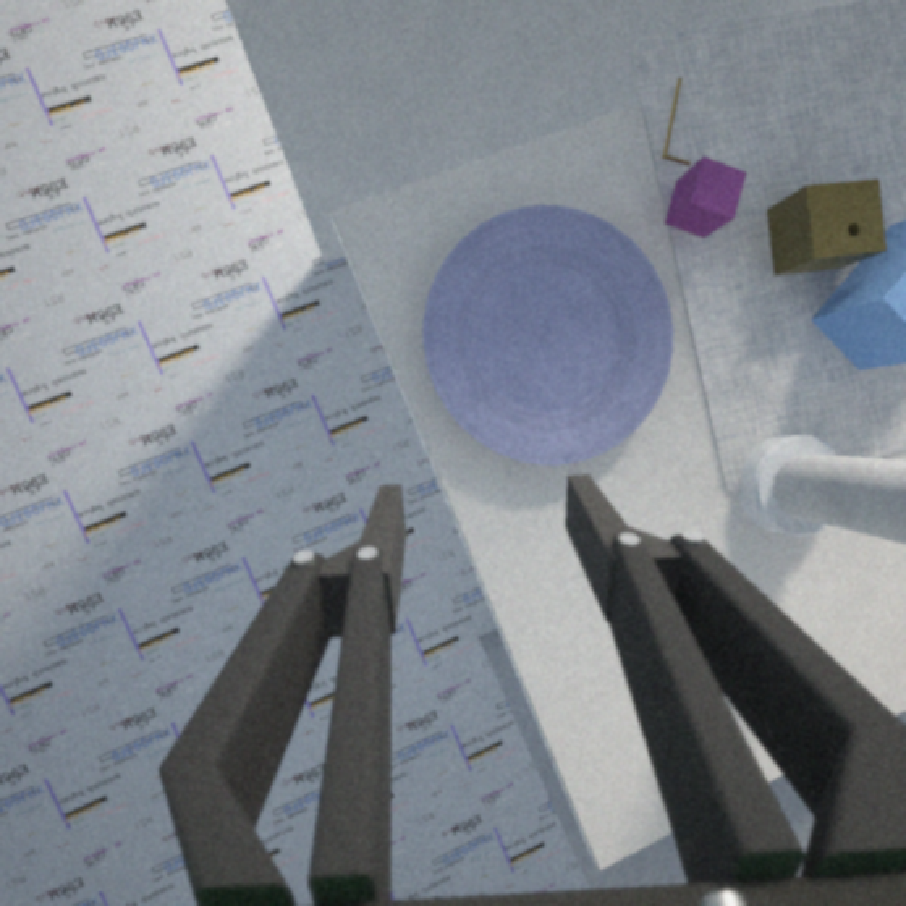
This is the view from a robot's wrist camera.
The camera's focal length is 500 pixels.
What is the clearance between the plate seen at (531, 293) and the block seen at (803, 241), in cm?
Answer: approximately 11.5 centimetres
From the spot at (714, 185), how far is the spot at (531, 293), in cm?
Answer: approximately 16.5 centimetres
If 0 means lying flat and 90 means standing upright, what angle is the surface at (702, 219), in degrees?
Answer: approximately 90°
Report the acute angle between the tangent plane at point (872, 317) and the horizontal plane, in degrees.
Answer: approximately 90°
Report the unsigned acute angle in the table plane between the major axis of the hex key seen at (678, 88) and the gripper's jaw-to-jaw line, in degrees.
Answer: approximately 76°
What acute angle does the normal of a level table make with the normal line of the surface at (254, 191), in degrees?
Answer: approximately 0°
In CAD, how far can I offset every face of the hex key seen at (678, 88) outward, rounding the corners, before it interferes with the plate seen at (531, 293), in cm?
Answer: approximately 8.5 centimetres
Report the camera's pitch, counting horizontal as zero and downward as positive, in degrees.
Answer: approximately 83°
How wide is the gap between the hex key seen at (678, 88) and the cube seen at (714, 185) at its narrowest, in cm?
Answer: approximately 1.5 centimetres
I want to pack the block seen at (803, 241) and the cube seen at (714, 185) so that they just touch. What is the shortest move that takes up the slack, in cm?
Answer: approximately 5.0 centimetres
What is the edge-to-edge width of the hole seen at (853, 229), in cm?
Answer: approximately 1.1 centimetres
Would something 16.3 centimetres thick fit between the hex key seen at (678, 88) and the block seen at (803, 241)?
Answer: no
